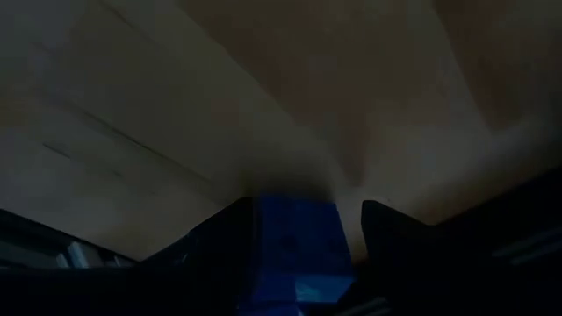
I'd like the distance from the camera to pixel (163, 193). I'd say 10.0 cm.
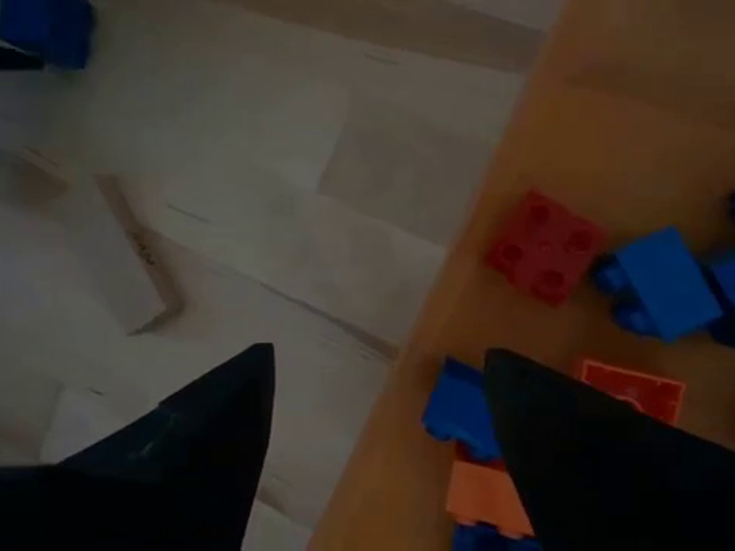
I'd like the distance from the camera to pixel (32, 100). I'd say 24.4 cm.
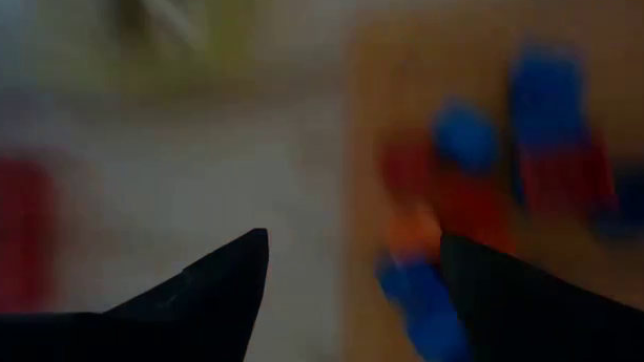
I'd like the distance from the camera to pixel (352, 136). I'd say 24.1 cm.
